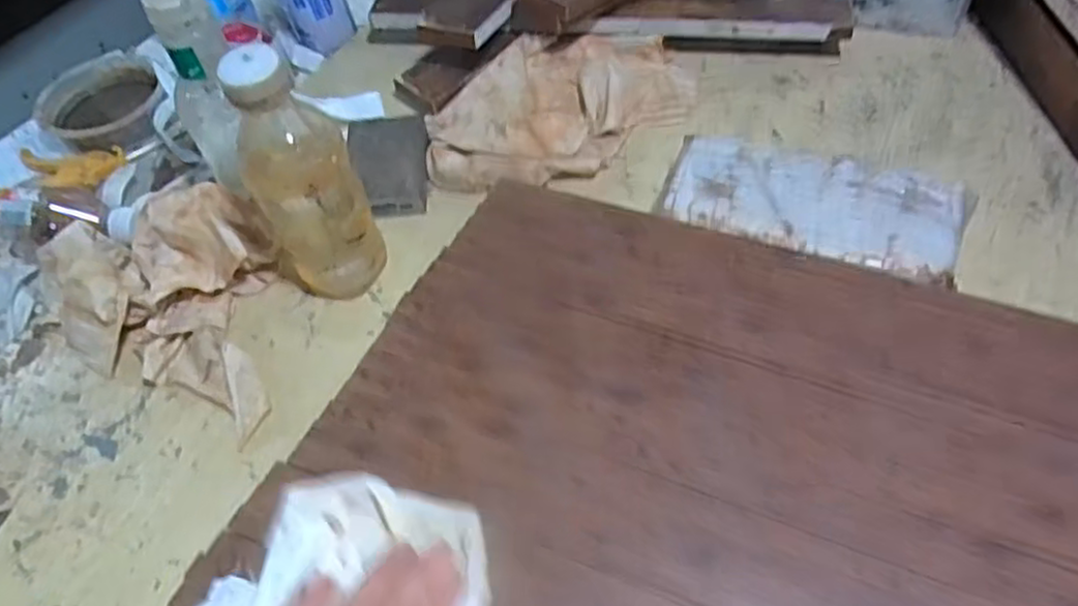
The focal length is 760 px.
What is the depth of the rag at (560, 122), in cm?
70.4
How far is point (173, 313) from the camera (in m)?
0.545
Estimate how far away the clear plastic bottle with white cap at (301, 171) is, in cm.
53.5
